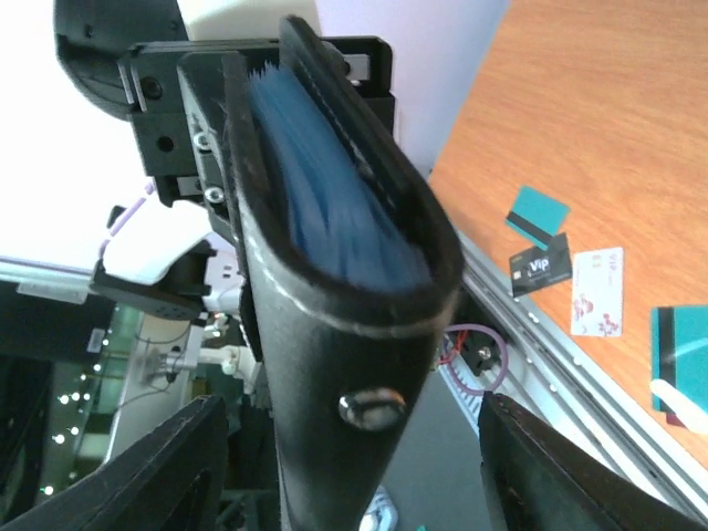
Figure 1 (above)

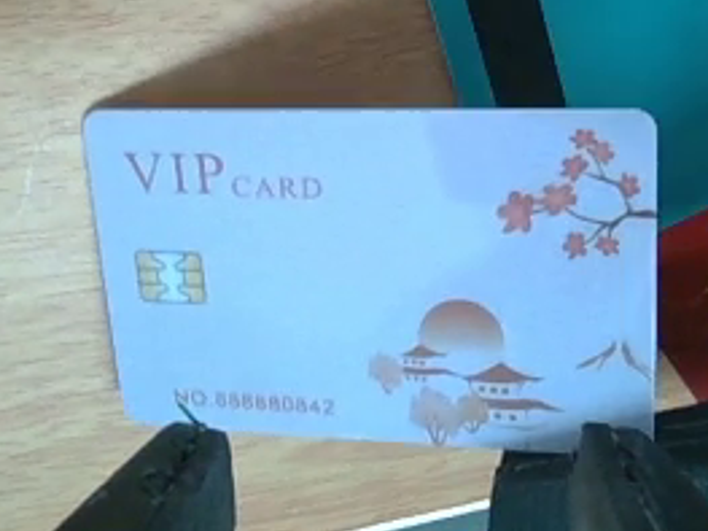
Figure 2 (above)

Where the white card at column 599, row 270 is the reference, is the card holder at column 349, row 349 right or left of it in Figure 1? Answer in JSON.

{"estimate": "left"}

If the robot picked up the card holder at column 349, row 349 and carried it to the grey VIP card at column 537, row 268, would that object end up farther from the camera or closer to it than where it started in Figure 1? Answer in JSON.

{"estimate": "farther"}

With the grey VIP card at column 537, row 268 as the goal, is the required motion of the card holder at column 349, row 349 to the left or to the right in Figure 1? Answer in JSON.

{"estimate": "right"}

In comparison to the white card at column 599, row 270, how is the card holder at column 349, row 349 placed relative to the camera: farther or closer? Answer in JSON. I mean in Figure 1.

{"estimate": "closer"}

